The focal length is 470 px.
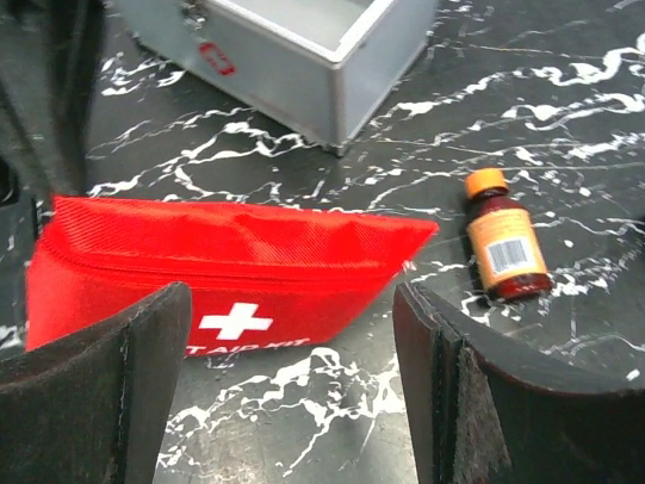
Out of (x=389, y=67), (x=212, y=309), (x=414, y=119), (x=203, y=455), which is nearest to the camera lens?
(x=212, y=309)

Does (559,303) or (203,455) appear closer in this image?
(203,455)

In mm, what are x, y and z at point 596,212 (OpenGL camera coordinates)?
(218, 23, -372)

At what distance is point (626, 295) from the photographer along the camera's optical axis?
348mm

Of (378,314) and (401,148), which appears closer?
(378,314)

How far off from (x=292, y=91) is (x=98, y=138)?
7.68 inches

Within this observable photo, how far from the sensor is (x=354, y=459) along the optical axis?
1.050 feet

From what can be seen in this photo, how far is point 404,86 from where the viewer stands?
423 millimetres

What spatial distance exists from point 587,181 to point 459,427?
1.178 feet

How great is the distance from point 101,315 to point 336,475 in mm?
203

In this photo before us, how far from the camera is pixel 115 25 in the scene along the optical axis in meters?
0.469

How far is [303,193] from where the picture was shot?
15.40 inches

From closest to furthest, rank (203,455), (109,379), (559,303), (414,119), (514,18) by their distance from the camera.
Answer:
(109,379) → (203,455) → (559,303) → (414,119) → (514,18)

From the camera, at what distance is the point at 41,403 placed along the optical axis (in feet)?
0.211

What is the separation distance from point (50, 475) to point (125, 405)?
2.7 cm

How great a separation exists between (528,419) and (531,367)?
0.057ft

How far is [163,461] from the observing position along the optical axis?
0.326m

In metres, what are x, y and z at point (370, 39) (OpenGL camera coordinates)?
(0.032, 0.136, -0.314)

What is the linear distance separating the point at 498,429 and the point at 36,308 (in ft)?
0.636

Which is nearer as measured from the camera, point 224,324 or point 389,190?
point 224,324

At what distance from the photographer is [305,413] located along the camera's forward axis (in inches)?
13.08

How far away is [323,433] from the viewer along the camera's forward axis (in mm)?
327

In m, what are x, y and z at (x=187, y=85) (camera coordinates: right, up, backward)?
(-0.127, 0.148, -0.437)
